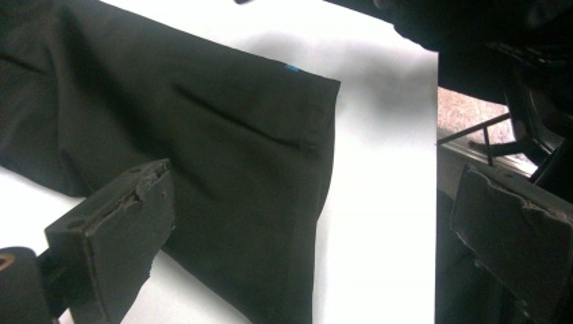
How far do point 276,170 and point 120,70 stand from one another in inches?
6.12

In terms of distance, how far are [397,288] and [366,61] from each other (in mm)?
238

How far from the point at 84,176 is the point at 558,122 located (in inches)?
14.56

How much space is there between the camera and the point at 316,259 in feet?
0.582

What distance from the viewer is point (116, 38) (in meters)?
0.260

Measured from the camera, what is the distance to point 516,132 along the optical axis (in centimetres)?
72.8

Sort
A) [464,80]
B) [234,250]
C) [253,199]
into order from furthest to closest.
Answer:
1. [464,80]
2. [253,199]
3. [234,250]

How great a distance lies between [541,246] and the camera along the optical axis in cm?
6.3

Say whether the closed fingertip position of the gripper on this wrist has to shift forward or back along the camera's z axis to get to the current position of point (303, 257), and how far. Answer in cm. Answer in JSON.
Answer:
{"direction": "forward", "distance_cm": 5.3}

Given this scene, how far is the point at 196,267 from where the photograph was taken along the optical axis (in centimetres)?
14.6

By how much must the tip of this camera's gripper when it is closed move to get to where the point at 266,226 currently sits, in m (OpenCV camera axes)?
(-0.021, 0.029, 0.055)

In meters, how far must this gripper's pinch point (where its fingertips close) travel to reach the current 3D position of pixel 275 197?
0.077

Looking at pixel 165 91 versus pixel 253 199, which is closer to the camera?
pixel 253 199

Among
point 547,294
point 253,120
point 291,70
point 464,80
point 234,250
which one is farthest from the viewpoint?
point 464,80

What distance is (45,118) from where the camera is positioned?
198mm

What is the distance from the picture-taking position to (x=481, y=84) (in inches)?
42.27

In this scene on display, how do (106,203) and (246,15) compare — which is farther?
(246,15)

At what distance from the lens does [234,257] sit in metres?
0.152

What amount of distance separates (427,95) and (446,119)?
3.620ft

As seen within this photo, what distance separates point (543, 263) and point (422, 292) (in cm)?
13.1

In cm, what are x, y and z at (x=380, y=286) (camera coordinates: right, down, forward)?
(5.6, 7.4, 17.4)

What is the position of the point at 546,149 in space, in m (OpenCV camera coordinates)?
(0.577, -0.029, 0.645)

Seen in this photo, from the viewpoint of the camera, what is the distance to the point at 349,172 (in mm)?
223

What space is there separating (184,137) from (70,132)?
0.073m

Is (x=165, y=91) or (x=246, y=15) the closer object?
(x=165, y=91)

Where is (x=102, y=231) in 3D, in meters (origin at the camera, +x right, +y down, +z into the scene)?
(-0.037, 0.014, 0.058)

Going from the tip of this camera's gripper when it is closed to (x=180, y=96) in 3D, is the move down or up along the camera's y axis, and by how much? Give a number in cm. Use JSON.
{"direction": "up", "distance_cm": 5.9}
